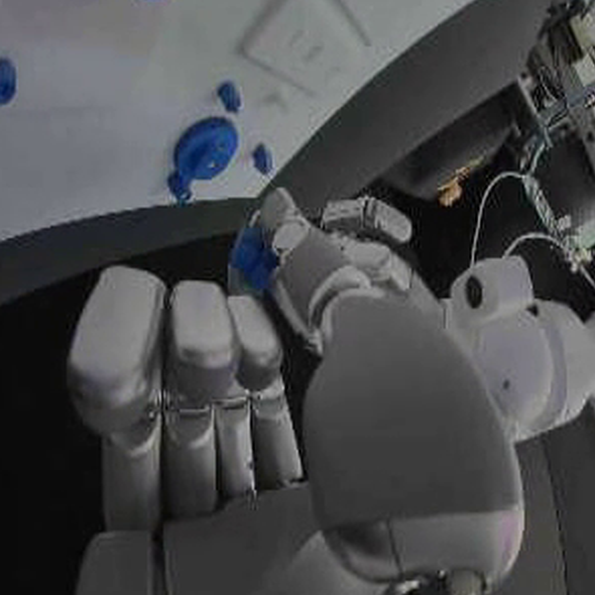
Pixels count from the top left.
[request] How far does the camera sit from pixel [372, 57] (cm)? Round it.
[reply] about 22 centimeters
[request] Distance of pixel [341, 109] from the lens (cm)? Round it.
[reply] about 31 centimeters
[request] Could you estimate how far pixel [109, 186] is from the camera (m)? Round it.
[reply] about 0.19 meters
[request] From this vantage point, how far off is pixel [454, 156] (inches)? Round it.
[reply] about 45 inches
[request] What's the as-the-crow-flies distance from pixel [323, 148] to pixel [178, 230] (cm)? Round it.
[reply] about 23 centimeters
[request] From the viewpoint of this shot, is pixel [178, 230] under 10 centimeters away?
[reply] nope
